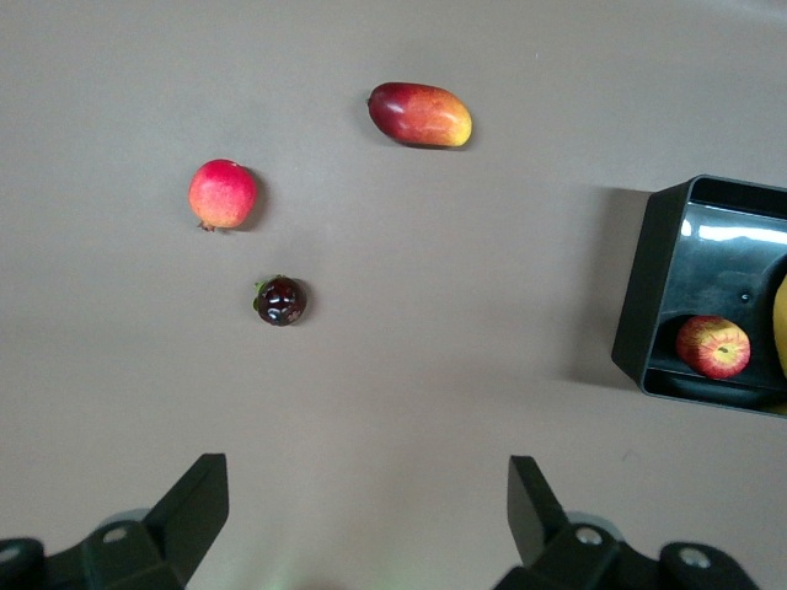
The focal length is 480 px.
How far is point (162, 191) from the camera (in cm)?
59.9
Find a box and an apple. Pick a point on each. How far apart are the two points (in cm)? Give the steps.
Box: pixel (640, 307), depth ≈ 55.9 cm
Apple: pixel (713, 347), depth ≈ 55.0 cm
Offset across the image ≈ 9.4 cm
Depth offset = 55.9 - 55.0 = 0.9 cm
Total distance = sqrt(offset across the image^2 + depth offset^2) = sqrt(9.4^2 + 0.9^2) = 9.4 cm
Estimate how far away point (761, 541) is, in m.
0.654
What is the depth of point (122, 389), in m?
0.641
